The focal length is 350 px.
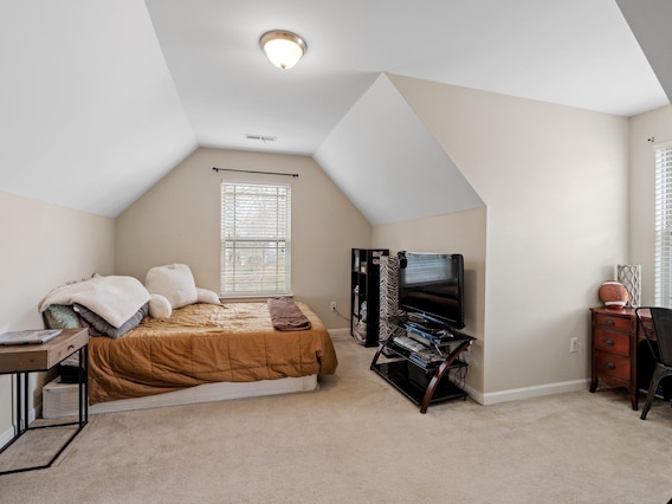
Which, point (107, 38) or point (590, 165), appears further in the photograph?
point (590, 165)

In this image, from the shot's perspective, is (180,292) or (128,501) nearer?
(128,501)

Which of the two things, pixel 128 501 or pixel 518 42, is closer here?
pixel 128 501

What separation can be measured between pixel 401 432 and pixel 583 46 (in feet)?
8.95

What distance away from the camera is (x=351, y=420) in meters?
2.54

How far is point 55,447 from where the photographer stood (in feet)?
7.20

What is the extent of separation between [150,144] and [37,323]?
5.69 ft

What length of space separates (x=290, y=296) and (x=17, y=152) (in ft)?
10.7

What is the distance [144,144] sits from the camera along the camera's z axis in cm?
317

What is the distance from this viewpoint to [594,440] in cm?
228

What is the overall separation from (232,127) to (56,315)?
2318 millimetres

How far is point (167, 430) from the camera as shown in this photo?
2428 millimetres

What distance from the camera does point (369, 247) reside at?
5.19 meters

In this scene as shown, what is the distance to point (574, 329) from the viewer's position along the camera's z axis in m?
3.14

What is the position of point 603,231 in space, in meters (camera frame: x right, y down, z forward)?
(2.52, -0.20, 3.20)

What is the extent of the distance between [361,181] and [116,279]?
277cm

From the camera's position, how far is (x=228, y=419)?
101 inches

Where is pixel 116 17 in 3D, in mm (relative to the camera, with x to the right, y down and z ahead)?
(-1095, -1175, 1748)

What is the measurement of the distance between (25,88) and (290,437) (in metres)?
2.43

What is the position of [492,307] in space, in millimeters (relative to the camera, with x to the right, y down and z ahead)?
(1306, 457, 2850)

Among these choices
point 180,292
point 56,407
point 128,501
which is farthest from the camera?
point 180,292

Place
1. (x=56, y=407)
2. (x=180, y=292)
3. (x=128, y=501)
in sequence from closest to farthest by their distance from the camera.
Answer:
(x=128, y=501)
(x=56, y=407)
(x=180, y=292)

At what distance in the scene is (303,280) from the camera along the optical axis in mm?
4857
